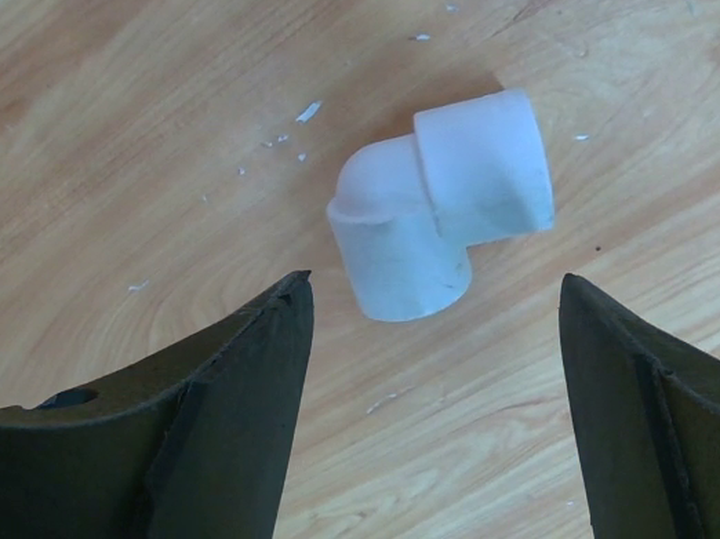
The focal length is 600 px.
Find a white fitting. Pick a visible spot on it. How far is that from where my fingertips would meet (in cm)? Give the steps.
Where the fingertips would meet: at (435, 283), depth ≈ 14.9 cm
White fitting: at (444, 188), depth ≈ 14.6 cm
Ahead = object depth − fingertip depth = 14.6 − 14.9 = -0.3 cm
Right of the fingertips ≈ 0.2 cm
Down from the fingertips ≈ -2.4 cm
Distance = √(ahead² + right² + down²) = √((-0.3)² + 0.2² + (-2.4)²) = 2.4 cm
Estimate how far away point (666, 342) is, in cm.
10.1
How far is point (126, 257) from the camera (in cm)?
18.3
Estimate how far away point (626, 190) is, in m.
0.18
